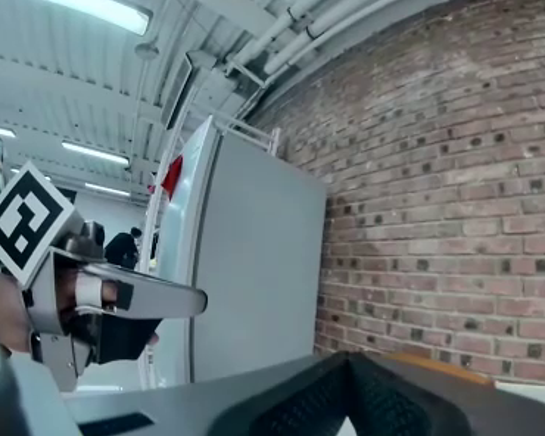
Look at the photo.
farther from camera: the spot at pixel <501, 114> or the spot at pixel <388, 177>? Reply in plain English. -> Depth comparison of the spot at pixel <501, 114> and the spot at pixel <388, 177>: the farther is the spot at pixel <388, 177>.
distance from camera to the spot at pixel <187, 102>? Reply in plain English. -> Measured from the camera, the spot at pixel <187, 102> is 121.6 centimeters away.
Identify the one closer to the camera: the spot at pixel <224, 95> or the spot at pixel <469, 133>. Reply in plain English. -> Of the spot at pixel <224, 95> and the spot at pixel <469, 133>, the lower depth value goes to the spot at pixel <469, 133>.
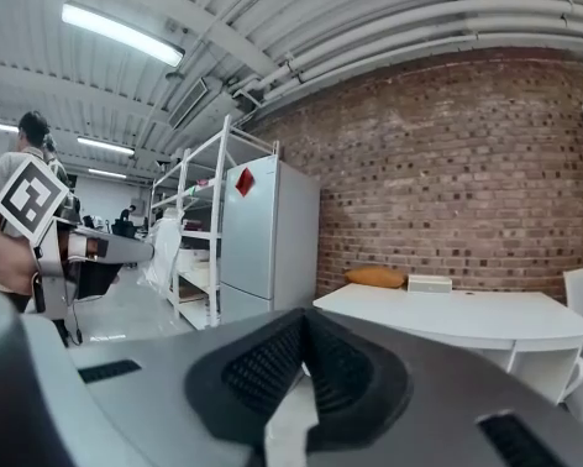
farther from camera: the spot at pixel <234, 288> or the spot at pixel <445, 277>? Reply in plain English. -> Depth comparison of the spot at pixel <234, 288> and the spot at pixel <445, 277>: the farther is the spot at pixel <234, 288>.
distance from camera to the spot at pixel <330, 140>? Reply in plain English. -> Measured from the camera, the spot at pixel <330, 140> is 149.1 centimeters away.
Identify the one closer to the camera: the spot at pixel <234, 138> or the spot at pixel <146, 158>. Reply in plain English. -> Of the spot at pixel <234, 138> and the spot at pixel <146, 158>, the lower depth value goes to the spot at pixel <234, 138>.
